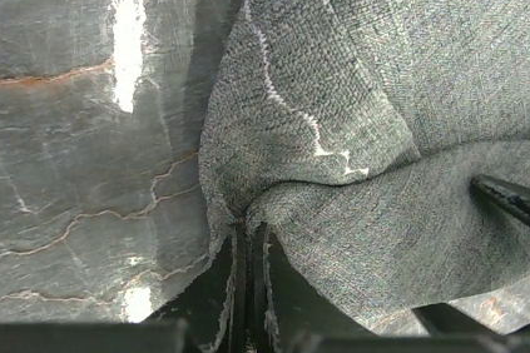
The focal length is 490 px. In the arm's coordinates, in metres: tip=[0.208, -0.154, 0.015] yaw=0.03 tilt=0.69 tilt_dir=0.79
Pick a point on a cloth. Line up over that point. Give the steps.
Cloth: at (439, 30)
Spot straight below the gripper: (237, 224)
Offset right in the picture ≈ 0.081 m
Offset up in the picture ≈ 0.055 m
Picture right, in the arm's axes = (cos(yaw), sin(yaw)) = (cos(0.03), sin(0.03)) = (1.000, 0.030)
Picture up, in the arm's axes = (-sin(yaw), cos(yaw)) = (-0.030, 1.000)
Move = offset right × picture right + offset up × picture up = 0.081 × (1.000, 0.030) + 0.055 × (-0.030, 1.000) = (0.079, 0.057) m
New position = tip + move = (0.208, -0.154) + (0.079, 0.057) = (0.287, -0.097) m
Distance to move = √(0.079² + 0.057²) = 0.097 m
Lined up before the move (within 0.02 m)? 0.097 ≥ 0.02, so no
